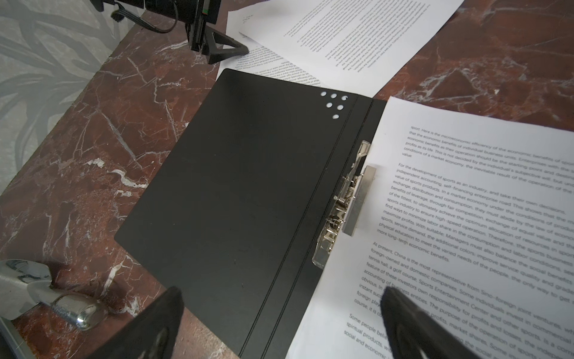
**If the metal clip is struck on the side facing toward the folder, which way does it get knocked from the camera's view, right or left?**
right

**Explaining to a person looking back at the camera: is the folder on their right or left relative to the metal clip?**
right

